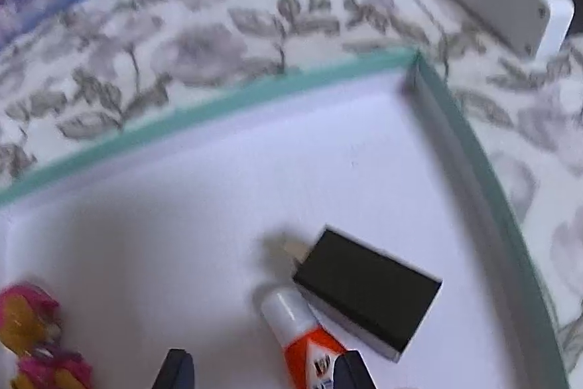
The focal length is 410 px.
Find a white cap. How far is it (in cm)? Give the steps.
Pixel: (283, 307)
Endpoints: (273, 290), (301, 336)
Size in pixels = √((301 − 273)² + (336 − 290)²) = 54 px
Real size ≈ 2.3 cm
Depth = focal length × real size ÷ size in pixels = 410 × 2.3 ÷ 54 = 17.5 cm
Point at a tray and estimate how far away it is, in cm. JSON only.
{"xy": [150, 230], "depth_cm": 21.7}
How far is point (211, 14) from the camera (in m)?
0.273
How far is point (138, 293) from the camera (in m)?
0.206
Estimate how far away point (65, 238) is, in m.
0.230
